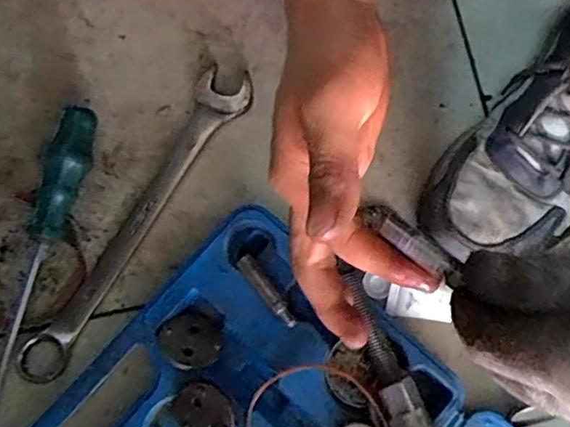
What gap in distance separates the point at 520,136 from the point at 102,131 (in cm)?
29.5

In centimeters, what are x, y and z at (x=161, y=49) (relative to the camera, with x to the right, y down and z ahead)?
(-9.6, -12.8, 46.1)

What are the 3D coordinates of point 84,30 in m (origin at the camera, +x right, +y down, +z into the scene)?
(-0.156, -0.143, 0.466)

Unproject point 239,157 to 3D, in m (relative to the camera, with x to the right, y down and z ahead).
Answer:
(-0.033, -0.041, 0.434)

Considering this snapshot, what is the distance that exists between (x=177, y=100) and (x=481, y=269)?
286 millimetres

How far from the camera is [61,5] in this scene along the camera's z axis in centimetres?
46.9

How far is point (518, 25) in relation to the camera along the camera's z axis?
446 mm

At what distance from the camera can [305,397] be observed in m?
0.381

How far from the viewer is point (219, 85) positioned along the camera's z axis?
44.6 cm

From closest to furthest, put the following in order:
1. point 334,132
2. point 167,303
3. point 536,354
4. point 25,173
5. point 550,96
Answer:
point 536,354, point 334,132, point 550,96, point 167,303, point 25,173

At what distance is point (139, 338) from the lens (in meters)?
0.387

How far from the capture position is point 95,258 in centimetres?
42.2

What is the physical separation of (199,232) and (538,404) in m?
0.265

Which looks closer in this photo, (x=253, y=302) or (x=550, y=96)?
(x=550, y=96)

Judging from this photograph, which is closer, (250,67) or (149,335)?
(149,335)

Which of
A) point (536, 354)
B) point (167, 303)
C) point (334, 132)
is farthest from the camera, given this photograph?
point (167, 303)

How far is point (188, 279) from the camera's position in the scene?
1.286 ft

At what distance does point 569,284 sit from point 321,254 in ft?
0.383

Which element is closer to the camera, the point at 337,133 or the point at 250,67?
the point at 337,133

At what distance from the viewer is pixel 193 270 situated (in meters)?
0.393

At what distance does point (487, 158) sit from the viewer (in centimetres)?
37.0

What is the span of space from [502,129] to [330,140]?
18.5 centimetres

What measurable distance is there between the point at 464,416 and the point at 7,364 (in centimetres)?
29.8
